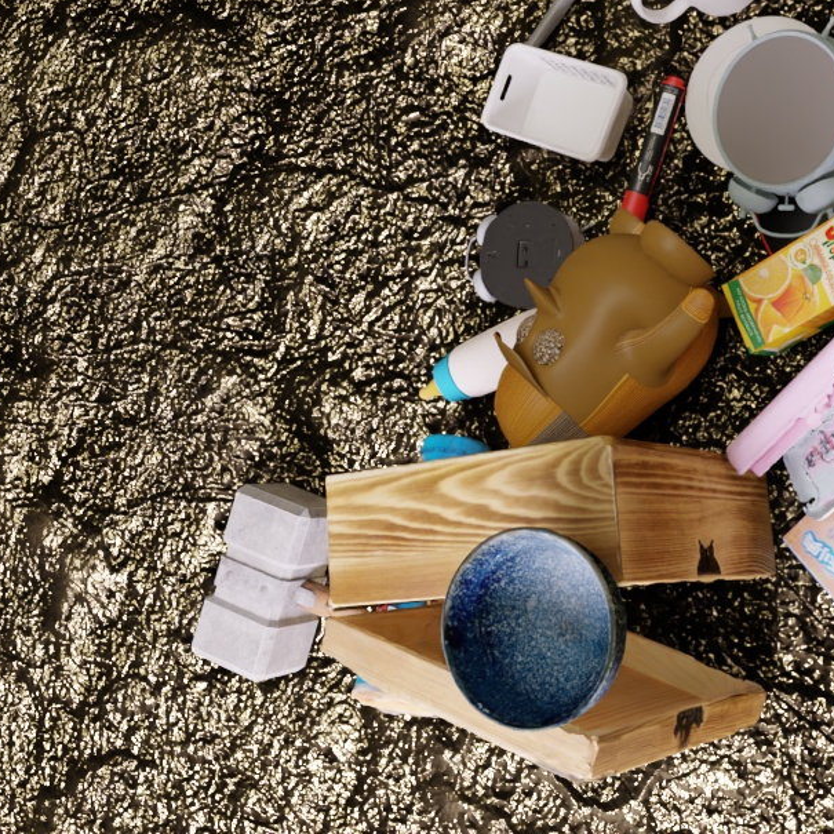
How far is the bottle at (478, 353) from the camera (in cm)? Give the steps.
Opposite edges: (420, 397), (534, 309)
Actual size across the view ~ 12.7 cm
Size in the image = sqrt((534 - 420)**2 + (397 - 309)**2) = 144 px
Focal length ~ 1260 px
Depth = focal length * actual size / size in the image = 1260 * 12.7 / 144 = 111.1 cm
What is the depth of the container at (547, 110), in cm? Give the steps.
Opposite edges: (493, 81), (625, 125)
Actual size across the view ~ 12.3 cm
Size in the image = sqrt((625 - 493)**2 + (125 - 81)**2) = 139 px
Depth = focal length * actual size / size in the image = 1260 * 12.3 / 139 = 111.5 cm
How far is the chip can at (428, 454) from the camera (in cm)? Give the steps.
Opposite edges: (453, 433), (385, 712)
Actual size across the view ~ 24.2 cm
Size in the image = sqrt((453 - 385)**2 + (712 - 433)**2) = 287 px
Depth = focal length * actual size / size in the image = 1260 * 24.2 / 287 = 106.2 cm
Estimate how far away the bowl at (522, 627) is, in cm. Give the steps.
Opposite edges: (530, 527), (530, 729)
Actual size across the view ~ 11.8 cm
Size in the image = 729 - 527 = 202 px
Depth = focal length * actual size / size in the image = 1260 * 11.8 / 202 = 73.6 cm
